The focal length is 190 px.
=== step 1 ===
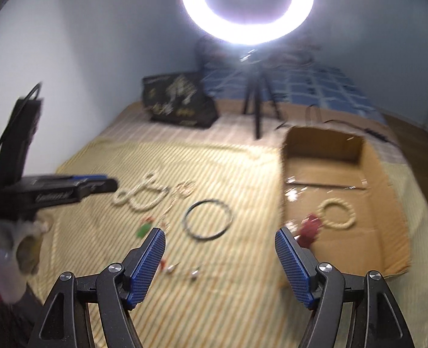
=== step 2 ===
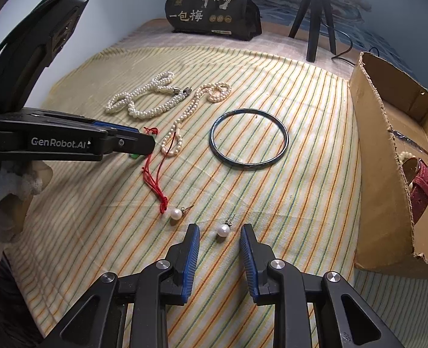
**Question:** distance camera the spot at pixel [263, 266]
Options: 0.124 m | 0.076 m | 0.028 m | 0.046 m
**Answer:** 0.076 m

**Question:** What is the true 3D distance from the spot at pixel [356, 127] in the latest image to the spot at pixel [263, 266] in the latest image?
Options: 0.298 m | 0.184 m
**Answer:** 0.184 m

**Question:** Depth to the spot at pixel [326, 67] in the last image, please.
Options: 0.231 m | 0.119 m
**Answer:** 0.231 m

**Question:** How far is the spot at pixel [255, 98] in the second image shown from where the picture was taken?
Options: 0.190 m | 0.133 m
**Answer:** 0.190 m

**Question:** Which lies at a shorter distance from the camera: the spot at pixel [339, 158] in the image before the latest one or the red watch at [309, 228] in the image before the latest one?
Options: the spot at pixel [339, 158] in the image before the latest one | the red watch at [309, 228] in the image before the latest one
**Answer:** the red watch at [309, 228] in the image before the latest one

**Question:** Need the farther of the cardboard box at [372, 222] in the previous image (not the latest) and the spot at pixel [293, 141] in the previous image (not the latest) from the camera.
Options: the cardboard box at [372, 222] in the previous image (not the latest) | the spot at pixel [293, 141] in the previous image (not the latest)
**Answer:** the spot at pixel [293, 141] in the previous image (not the latest)

